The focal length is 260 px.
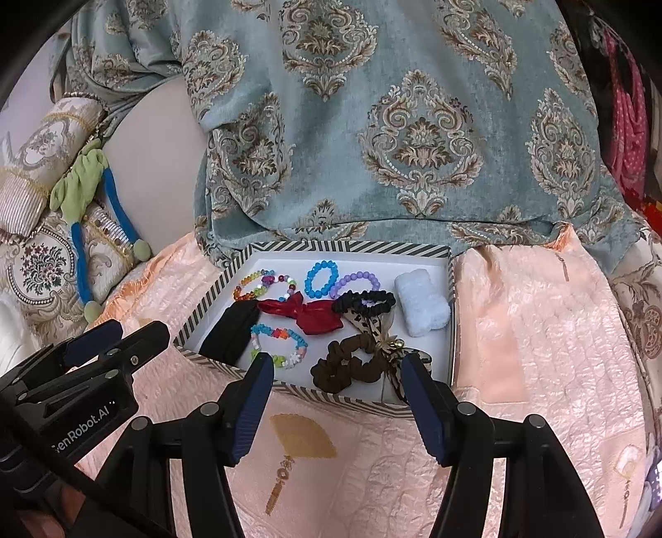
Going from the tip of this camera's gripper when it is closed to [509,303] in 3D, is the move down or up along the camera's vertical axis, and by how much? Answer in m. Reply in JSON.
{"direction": "up", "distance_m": 0.024}

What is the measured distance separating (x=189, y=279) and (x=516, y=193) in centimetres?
63.8

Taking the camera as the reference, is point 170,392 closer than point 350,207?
Yes

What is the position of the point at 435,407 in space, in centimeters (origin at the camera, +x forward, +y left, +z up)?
(7.4, -3.4, -3.8)

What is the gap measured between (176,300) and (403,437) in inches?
17.41

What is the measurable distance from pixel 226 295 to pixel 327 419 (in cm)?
25.7

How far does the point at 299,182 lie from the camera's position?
16.92 inches

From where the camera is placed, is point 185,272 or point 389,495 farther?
point 185,272

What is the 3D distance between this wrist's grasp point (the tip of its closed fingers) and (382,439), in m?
0.12

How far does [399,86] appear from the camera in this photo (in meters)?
0.31

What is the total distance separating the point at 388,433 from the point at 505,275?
0.25 metres

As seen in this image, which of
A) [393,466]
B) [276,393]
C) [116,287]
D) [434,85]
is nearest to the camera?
[393,466]

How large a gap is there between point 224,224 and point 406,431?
1.571 ft

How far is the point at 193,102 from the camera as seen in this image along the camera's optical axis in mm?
358

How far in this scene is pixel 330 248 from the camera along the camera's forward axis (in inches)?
15.21

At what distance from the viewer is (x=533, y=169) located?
0.31 m

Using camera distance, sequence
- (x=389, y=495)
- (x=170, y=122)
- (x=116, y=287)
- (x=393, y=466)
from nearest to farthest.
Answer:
(x=389, y=495)
(x=393, y=466)
(x=170, y=122)
(x=116, y=287)

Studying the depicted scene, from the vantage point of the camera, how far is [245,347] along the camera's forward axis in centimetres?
30.0

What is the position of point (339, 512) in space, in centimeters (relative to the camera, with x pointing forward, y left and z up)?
(15.0, -0.5, -17.8)

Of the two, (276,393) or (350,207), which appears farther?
(350,207)

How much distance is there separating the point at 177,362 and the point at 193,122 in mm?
517

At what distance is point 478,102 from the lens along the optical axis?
257mm

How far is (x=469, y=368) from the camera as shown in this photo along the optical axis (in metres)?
0.20

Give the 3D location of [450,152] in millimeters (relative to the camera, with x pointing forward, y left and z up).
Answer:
(331, -188, 226)

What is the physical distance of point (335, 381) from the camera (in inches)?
9.31

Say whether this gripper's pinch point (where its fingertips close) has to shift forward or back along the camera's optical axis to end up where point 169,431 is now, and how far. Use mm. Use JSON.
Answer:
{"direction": "back", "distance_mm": 67}

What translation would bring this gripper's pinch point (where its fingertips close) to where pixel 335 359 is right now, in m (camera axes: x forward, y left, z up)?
(0.116, -0.001, -0.028)
